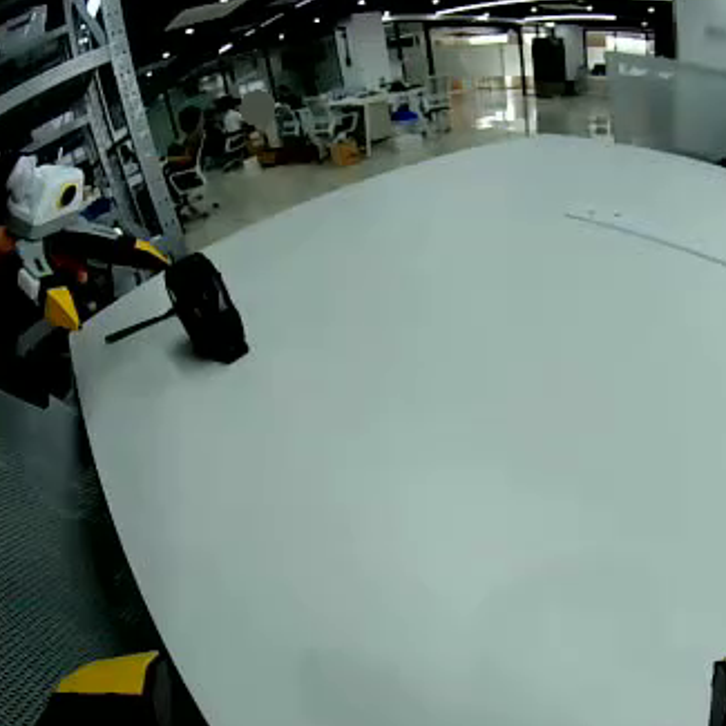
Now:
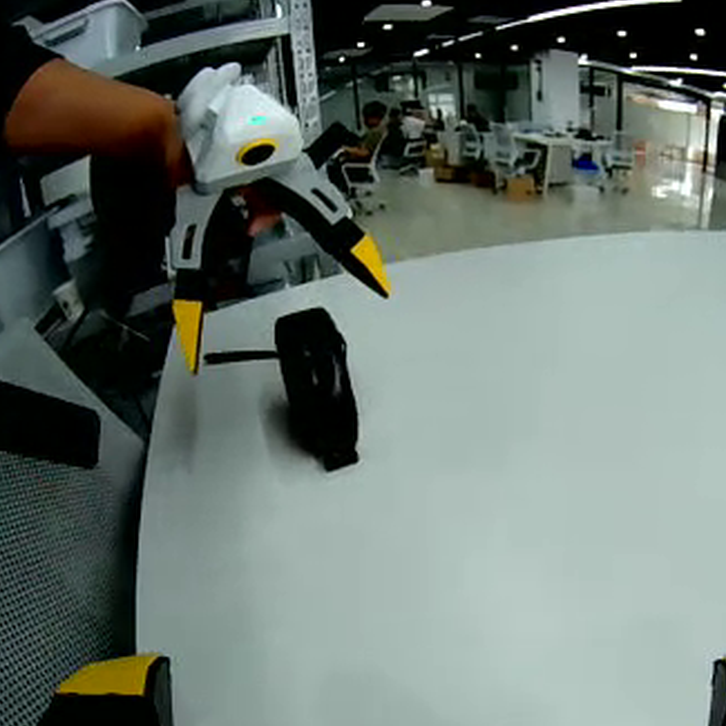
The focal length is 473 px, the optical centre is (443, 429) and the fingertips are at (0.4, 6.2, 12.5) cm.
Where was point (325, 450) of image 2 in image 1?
[223, 352]
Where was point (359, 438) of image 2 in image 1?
[247, 336]
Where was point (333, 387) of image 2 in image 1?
[219, 304]
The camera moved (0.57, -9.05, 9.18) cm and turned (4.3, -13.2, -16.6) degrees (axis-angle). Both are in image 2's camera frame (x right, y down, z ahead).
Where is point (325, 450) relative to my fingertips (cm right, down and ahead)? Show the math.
Match in image 1: (223, 352)
Lens distortion: too large to triangulate
Depth ≈ 31.5 cm
Right of the camera ≈ -8.1 cm
Down from the camera ≈ 1.4 cm
Offset = (right, down, depth) − fingertips = (-8.1, 1.4, 31.5) − (0.4, 6.2, 12.5) = (-8.5, -4.8, 19.0) cm
Would the fingertips close on that exact spot? no
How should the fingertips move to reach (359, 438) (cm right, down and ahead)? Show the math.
Match in image 1: (247, 336)
Lens distortion: too large to triangulate
Depth ≈ 33.8 cm
Right of the camera = (x − centre x) × depth / focal length = (359 − 443) × 33.8 / 473 = -6.0 cm
Down from the camera = (y − centre y) × depth / focal length = (438 − 429) × 33.8 / 473 = 0.6 cm
Offset = (right, down, depth) − fingertips = (-6.0, 0.6, 33.8) − (0.4, 6.2, 12.5) = (-6.4, -5.6, 21.3) cm
Would the fingertips close on that exact spot? no
